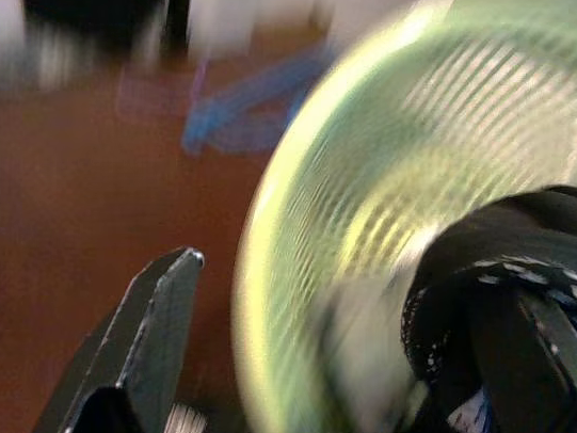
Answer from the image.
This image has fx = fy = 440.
Comparing the point at (486, 254) and the point at (524, 211), the smaller distance from the camera belongs to the point at (486, 254).
Looking through the camera, the point at (549, 284) is about 77mm away.
Of the point at (195, 134) and the point at (93, 349), the one with the larger depth is the point at (195, 134).
The point at (539, 204) is farther from the camera than the point at (508, 251) by 29mm.
